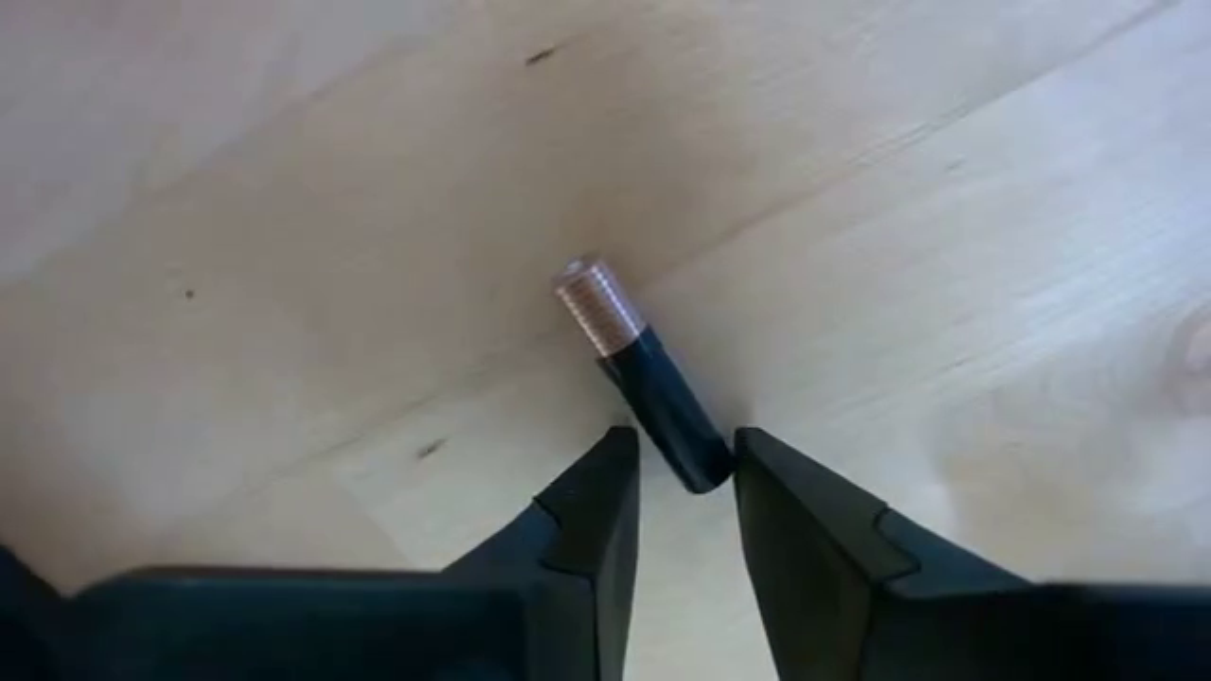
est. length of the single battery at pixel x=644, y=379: 45 millimeters
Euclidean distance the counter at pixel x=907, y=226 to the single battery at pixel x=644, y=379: 47 millimeters
